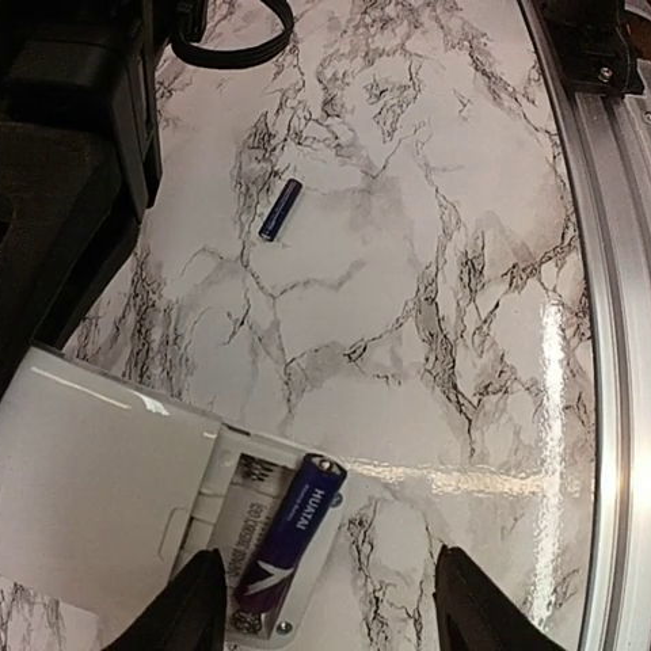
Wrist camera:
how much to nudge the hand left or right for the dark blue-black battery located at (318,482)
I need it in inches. It comes to 0.1in left.
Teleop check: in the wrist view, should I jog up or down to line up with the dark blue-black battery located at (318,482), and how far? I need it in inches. Offset is 0.8in up.
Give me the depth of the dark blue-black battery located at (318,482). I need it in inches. Maybe 3.6in.
